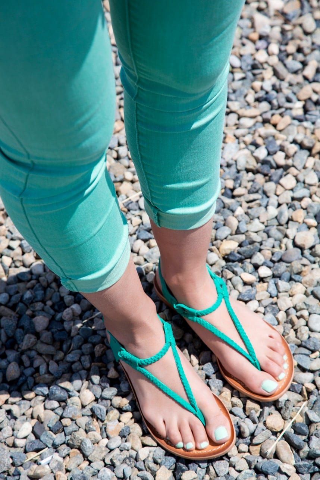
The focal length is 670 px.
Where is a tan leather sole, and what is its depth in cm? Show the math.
Location: (236, 381)
Endpoints: (153, 286), (285, 391)
Apparent size = sqrt((285 - 153)^2 + (391 - 286)^2) = 169 px
Actual size: about 20.2 cm
Distance from the camera = focal length * actual size / apparent size = 670 * 20.2 / 169 = 80.1 cm
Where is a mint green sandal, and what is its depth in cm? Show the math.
Location: (225, 338)
Endpoints: (159, 267), (284, 391)
Apparent size = sqrt((284 - 159)^2 + (391 - 267)^2) = 176 px
Actual size: about 21.3 cm
Distance from the camera = focal length * actual size / apparent size = 670 * 21.3 / 176 = 81.1 cm
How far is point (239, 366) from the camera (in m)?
0.793
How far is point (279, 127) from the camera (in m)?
1.062
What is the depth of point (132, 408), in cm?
81.3
